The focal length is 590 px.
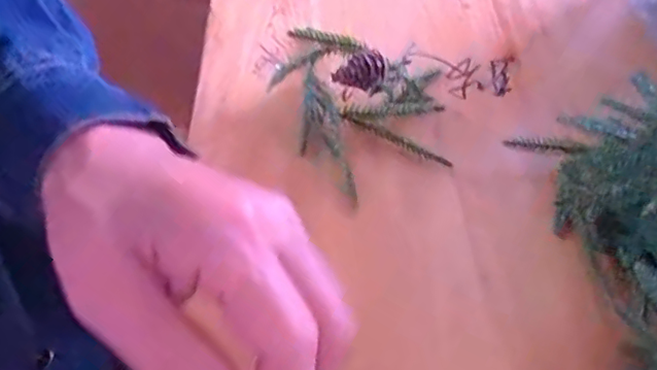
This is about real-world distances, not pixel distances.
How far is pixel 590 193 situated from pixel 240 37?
25.6 centimetres

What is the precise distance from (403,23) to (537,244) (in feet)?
0.665

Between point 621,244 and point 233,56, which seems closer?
point 621,244

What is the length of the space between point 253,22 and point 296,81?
85 mm

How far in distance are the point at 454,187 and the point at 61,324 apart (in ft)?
0.841

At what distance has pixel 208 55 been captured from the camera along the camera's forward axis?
407 mm

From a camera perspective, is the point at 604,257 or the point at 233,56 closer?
the point at 604,257

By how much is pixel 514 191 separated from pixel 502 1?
7.92 inches

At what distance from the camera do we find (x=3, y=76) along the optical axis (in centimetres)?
24.3

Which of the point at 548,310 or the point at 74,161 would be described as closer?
the point at 74,161

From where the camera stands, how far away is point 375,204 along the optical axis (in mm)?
351

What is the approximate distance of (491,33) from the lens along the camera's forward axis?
466 mm

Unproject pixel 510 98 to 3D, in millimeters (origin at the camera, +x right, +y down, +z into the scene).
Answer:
(133, -63, 427)

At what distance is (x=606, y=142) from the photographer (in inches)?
13.82

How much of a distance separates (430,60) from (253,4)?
140 millimetres

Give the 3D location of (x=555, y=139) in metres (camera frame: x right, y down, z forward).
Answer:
(0.147, -0.029, 0.378)

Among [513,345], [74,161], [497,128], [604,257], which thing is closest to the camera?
[74,161]

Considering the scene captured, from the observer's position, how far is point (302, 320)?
0.183 metres

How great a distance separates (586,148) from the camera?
36.1cm

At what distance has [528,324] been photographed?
319 mm

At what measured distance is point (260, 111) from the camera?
0.371 meters

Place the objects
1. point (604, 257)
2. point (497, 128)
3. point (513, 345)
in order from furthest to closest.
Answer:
point (497, 128)
point (604, 257)
point (513, 345)

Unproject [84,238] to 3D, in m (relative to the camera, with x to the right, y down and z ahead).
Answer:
(-0.077, 0.017, 0.191)
